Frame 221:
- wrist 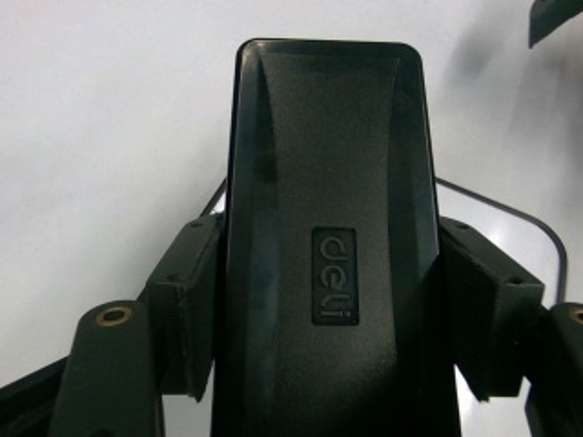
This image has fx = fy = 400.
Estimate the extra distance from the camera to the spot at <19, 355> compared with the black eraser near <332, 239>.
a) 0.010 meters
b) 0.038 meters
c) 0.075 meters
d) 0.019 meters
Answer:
c
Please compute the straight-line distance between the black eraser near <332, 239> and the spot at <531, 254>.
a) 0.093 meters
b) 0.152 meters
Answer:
b
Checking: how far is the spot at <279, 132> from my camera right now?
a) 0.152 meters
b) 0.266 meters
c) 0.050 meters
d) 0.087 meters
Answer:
d
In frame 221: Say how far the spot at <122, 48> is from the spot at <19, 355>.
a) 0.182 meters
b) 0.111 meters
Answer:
a
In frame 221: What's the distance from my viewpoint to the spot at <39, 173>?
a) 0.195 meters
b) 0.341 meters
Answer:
a
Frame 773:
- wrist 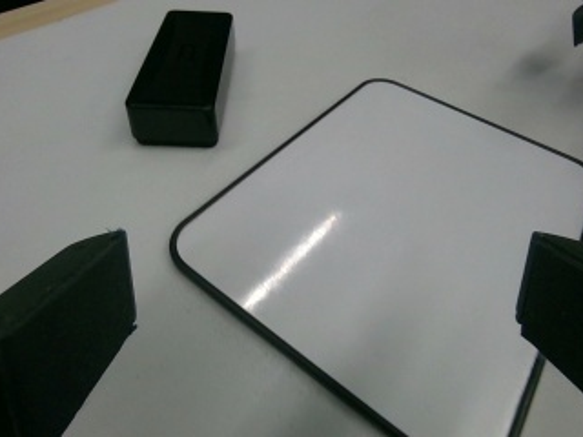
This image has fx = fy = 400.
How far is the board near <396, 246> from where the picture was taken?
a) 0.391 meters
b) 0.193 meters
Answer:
b
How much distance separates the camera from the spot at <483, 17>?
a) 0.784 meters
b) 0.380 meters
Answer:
b
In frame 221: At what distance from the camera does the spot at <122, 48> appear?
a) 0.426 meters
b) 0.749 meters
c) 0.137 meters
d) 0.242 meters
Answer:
d
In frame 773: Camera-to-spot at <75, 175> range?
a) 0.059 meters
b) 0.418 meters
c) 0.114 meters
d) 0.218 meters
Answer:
d
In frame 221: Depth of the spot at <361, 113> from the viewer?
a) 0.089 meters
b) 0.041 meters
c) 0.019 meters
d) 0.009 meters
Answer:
a
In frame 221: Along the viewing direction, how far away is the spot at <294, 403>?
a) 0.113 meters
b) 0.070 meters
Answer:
b
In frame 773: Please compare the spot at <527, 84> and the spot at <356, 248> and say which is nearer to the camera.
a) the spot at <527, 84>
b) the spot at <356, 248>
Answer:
b
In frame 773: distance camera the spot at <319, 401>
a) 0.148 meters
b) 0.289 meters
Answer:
a
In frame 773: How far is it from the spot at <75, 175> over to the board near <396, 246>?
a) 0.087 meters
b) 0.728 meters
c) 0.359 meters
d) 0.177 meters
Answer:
d
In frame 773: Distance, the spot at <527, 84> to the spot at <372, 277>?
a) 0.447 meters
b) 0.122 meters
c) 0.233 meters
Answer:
c
